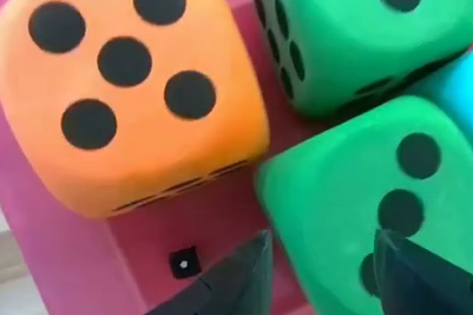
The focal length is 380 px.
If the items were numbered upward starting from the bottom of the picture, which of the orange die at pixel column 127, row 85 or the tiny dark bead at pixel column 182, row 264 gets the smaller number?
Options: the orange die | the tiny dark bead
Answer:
the tiny dark bead
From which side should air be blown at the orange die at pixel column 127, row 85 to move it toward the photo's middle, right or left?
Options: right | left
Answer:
left
